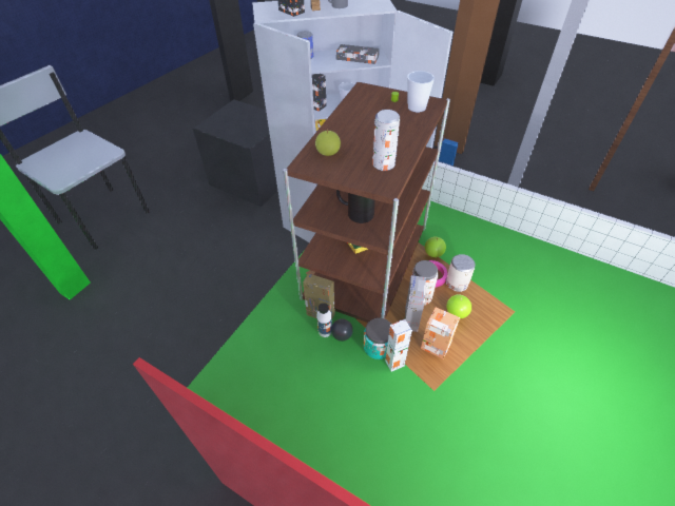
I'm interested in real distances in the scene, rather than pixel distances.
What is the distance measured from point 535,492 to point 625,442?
0.29 metres

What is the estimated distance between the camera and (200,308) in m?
2.34

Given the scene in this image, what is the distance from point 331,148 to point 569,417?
0.94 metres

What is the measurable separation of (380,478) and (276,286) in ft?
2.20

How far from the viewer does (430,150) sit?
1.39 meters

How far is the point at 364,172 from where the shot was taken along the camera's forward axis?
104.8 centimetres

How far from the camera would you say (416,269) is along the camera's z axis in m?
1.34

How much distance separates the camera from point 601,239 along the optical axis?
149.0cm

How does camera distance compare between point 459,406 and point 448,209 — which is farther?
point 448,209

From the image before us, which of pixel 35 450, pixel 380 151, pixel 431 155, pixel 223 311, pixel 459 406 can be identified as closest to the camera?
pixel 380 151

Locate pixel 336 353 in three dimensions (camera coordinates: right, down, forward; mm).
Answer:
(-2, 300, 1318)

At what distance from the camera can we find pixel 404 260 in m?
1.53

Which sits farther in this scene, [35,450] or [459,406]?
[35,450]

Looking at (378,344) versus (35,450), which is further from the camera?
(35,450)

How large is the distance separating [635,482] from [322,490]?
2.585ft

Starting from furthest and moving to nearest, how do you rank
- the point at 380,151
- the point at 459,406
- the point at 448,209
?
the point at 448,209
the point at 459,406
the point at 380,151

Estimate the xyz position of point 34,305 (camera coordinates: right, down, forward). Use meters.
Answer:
(-1.624, 0.280, 2.371)

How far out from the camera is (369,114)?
121.6cm

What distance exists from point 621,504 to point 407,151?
0.98 metres

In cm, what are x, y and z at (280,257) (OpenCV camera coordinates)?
(-33.4, 2.8, 257.3)

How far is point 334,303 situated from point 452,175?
25.85 inches

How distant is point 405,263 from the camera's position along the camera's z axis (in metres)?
1.53

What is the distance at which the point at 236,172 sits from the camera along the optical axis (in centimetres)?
274.7
